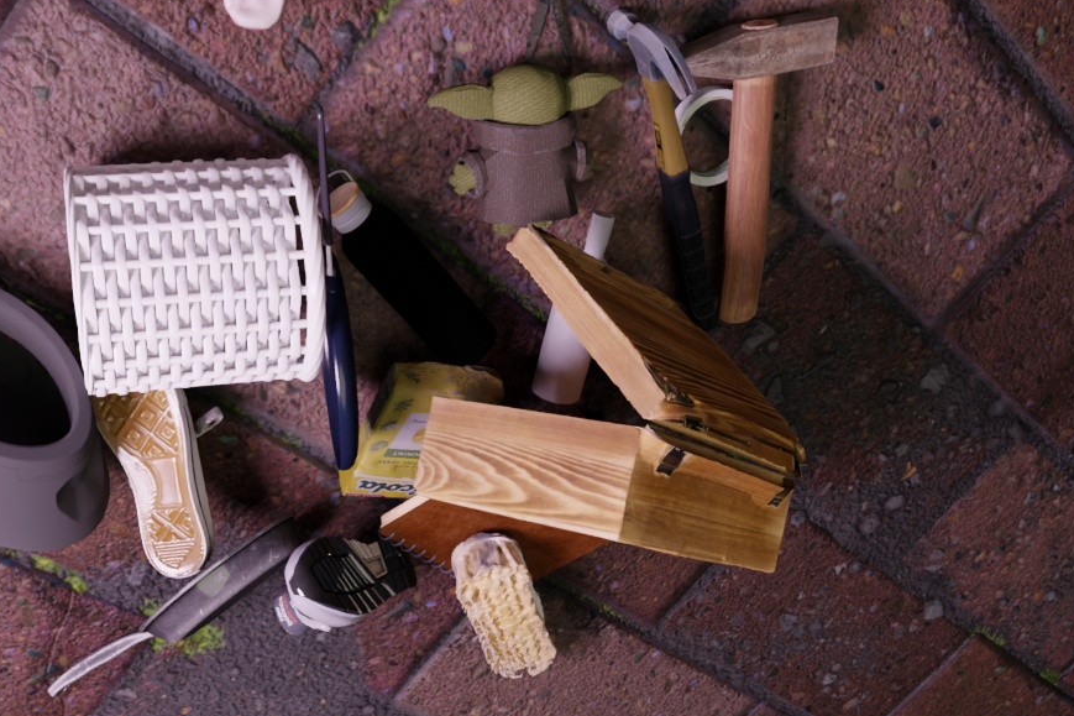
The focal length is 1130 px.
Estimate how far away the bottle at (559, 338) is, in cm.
113.9
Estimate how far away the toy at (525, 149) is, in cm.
102.3
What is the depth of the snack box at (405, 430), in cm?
113.5
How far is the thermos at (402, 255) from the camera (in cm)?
105.7
